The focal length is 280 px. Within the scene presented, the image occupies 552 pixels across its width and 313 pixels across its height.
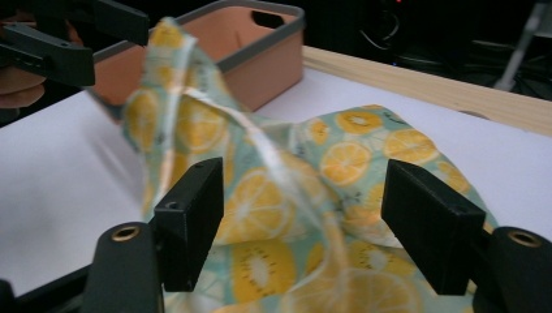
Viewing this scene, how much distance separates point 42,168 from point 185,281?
0.418 metres

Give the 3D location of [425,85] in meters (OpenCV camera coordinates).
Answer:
(0.200, -0.095, 0.377)

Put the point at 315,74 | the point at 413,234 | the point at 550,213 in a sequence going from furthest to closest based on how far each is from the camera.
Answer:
the point at 315,74 → the point at 550,213 → the point at 413,234

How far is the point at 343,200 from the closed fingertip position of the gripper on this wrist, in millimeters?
133

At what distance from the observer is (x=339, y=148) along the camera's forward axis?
26.7 centimetres

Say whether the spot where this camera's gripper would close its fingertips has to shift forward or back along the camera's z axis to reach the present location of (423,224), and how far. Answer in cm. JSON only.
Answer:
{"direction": "back", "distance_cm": 3.5}

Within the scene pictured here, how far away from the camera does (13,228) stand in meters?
0.305

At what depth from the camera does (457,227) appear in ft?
0.214

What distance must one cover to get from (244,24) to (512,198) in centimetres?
42.4

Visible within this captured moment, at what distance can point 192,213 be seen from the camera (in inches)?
2.74

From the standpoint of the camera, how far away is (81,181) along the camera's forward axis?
1.106 feet

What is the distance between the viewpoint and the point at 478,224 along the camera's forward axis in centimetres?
6.5

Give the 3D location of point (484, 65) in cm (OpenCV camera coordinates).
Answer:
(106.2, -45.7, 142.4)

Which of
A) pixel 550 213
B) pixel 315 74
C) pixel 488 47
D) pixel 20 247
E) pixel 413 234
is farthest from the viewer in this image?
pixel 488 47

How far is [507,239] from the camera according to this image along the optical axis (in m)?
0.061

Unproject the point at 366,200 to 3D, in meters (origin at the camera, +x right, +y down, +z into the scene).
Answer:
(0.074, 0.036, 0.230)

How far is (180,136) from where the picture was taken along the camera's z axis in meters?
0.198

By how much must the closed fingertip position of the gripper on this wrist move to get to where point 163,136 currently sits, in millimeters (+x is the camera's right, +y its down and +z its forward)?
(-88, -21, 87)

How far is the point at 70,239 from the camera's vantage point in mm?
279

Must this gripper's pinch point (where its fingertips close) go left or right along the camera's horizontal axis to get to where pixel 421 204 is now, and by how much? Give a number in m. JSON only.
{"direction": "right", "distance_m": 0.032}

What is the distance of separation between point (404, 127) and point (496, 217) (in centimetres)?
10.5

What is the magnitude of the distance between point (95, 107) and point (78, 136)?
0.239 ft

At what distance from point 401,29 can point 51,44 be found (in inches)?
64.56

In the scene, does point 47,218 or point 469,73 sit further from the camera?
point 469,73

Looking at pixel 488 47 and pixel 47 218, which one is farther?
pixel 488 47

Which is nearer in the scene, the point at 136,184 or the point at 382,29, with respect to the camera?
the point at 136,184

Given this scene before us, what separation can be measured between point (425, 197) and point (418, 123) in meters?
0.270
